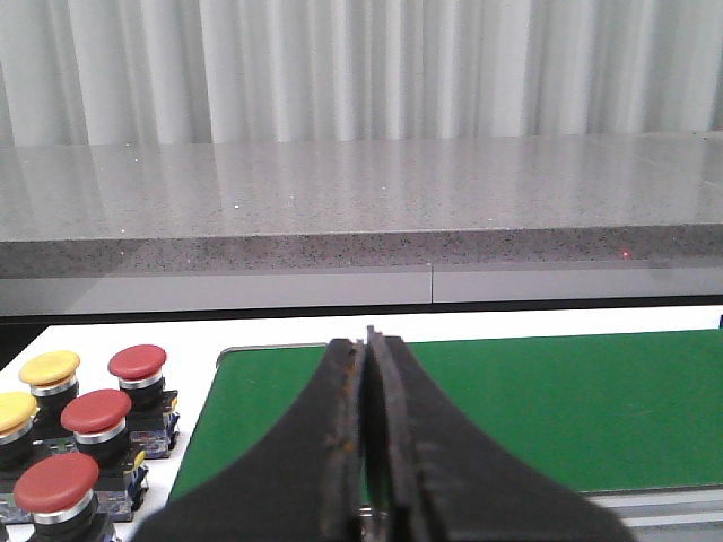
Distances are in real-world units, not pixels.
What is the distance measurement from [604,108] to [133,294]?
98.5 cm

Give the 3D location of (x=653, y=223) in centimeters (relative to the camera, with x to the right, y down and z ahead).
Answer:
(29.9, -2.3, 57.3)

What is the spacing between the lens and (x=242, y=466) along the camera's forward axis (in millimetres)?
68

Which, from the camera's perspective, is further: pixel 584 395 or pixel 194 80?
pixel 194 80

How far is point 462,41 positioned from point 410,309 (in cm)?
67.2

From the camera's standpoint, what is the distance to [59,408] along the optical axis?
1.251ft

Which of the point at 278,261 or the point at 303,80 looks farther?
the point at 303,80

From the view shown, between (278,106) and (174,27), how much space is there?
0.798 feet

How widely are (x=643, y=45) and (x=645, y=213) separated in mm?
626

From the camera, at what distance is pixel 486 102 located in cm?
113.2

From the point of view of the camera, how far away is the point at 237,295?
1.967 feet

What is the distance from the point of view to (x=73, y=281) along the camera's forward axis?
0.590m

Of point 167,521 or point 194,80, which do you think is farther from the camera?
point 194,80

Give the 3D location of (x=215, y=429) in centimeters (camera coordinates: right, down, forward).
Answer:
(-8.5, 10.6, 32.1)

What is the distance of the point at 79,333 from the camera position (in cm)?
58.2

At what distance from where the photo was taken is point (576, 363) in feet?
1.231

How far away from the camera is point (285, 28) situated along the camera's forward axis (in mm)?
1056
